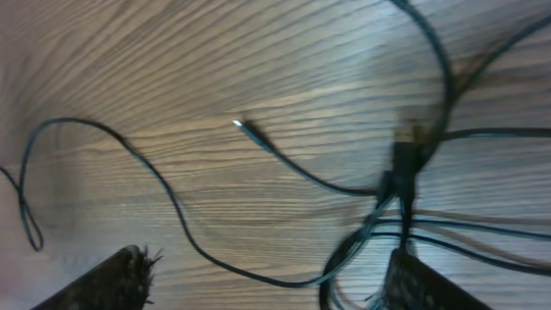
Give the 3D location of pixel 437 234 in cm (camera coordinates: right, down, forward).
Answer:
(12.4, 6.1, 25.7)

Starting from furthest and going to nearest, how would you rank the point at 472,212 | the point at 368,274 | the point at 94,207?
the point at 94,207 → the point at 368,274 → the point at 472,212

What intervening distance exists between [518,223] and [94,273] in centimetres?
26.0

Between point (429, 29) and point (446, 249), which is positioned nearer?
point (429, 29)

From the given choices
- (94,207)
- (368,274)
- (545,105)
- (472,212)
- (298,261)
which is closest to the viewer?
(545,105)

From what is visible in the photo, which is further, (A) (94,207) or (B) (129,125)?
(A) (94,207)

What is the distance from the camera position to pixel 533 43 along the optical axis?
7.38 inches

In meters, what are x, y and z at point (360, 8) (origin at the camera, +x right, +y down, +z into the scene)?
(0.057, -0.098, 0.217)

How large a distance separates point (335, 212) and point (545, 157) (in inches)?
5.91

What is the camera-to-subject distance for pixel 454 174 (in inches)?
9.21

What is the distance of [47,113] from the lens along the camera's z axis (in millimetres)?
405

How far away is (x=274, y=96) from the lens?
267 millimetres

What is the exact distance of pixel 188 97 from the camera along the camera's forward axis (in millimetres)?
305

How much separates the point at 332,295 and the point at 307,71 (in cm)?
21.5

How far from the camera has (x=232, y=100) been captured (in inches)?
11.26

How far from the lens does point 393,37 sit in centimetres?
21.5

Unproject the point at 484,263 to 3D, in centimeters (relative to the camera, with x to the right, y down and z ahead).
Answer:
(15.6, 8.1, 25.0)

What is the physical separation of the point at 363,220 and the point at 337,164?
0.054 metres

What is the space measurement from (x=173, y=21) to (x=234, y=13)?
2.38 inches

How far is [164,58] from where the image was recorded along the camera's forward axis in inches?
11.76

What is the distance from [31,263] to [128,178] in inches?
15.18

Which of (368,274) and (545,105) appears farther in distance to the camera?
(368,274)

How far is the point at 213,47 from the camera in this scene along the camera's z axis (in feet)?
0.895
